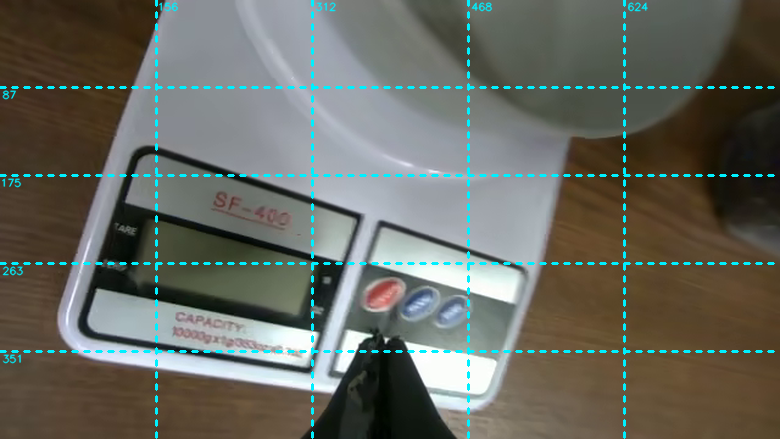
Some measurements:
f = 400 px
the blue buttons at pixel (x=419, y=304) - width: 1.5 centimetres
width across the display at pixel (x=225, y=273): 1.8 centimetres
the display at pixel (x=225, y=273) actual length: 5.0 centimetres
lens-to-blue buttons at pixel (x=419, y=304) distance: 14.4 centimetres
